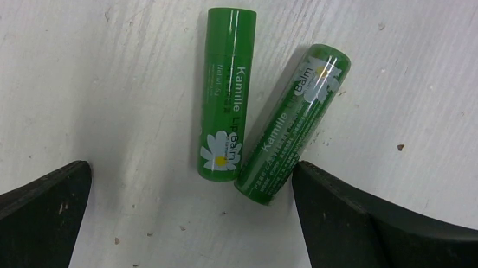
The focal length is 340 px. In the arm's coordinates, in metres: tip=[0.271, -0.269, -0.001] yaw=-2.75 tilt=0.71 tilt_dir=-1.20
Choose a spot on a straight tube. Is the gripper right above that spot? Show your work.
Straight tube: pixel (226, 92)
Going straight down, the gripper lands at: (189, 168)
Error right in the picture ≈ 0.014 m
Error up in the picture ≈ 0.034 m
Picture right, in the arm's axes = (cos(yaw), sin(yaw)) = (cos(-2.75), sin(-2.75)) = (-0.924, -0.382)
Picture up, in the arm's axes = (-sin(yaw), cos(yaw)) = (0.382, -0.924)
Move = error right * picture right + error up * picture up = 0.014 * (-0.924, -0.382) + 0.034 * (0.382, -0.924) = (0.000, -0.037) m
New position = tip + move = (0.271, -0.269) + (0.000, -0.037) = (0.271, -0.306) m
Distance to move = sqrt(0.000^2 + (-0.037)^2) = 0.037 m
Lined up (within 0.02 m)? 0.037 >= 0.02, so no
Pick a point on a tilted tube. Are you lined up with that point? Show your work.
Tilted tube: pixel (294, 124)
Going straight down, the gripper lands at: (189, 168)
Error right in the picture ≈ 0.041 m
Error up in the picture ≈ 0.022 m
Picture right, in the arm's axes = (cos(yaw), sin(yaw)) = (cos(-2.75), sin(-2.75)) = (-0.924, -0.382)
Picture up, in the arm's axes = (-sin(yaw), cos(yaw)) = (0.382, -0.924)
Move = error right * picture right + error up * picture up = 0.041 * (-0.924, -0.382) + 0.022 * (0.382, -0.924) = (-0.029, -0.036) m
New position = tip + move = (0.271, -0.269) + (-0.029, -0.036) = (0.242, -0.305) m
Distance to move = sqrt((-0.029)^2 + (-0.036)^2) = 0.046 m
Lined up (within 0.02 m)? 0.046 >= 0.02, so no
